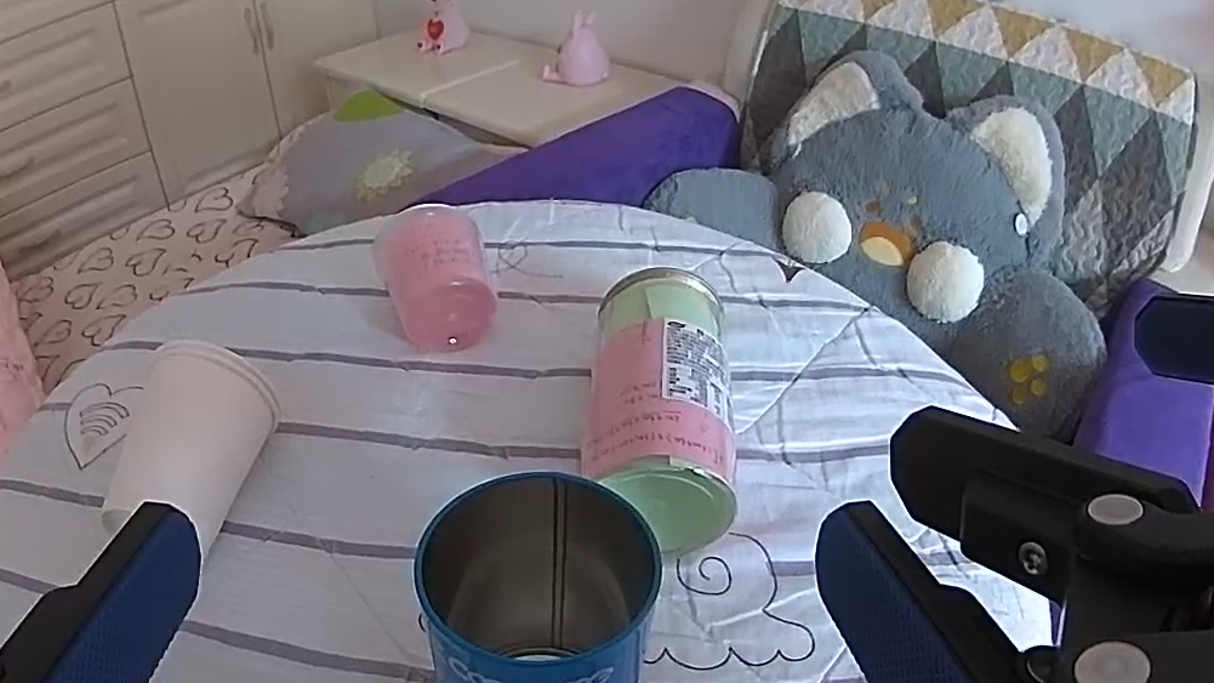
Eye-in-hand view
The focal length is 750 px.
If the robot pushed the pink cup at column 428, row 252 sideways toward the white cup at column 205, row 416, would it push to the left or right, as seen by the camera? Answer: left
Which way, left or right in the camera view, would the pink cup at column 428, row 252 need to slide to close the horizontal gap with the white cup at column 205, row 416? Answer: left
If you crop this photo a little at a time from the top edge, which of the white cup at column 205, row 416 or the pink cup at column 428, row 252 gets cut off first? Answer: the pink cup
If you read the image row by row starting at the top edge, which of the pink cup at column 428, row 252 or the white cup at column 205, row 416 comes up first? Answer: the pink cup
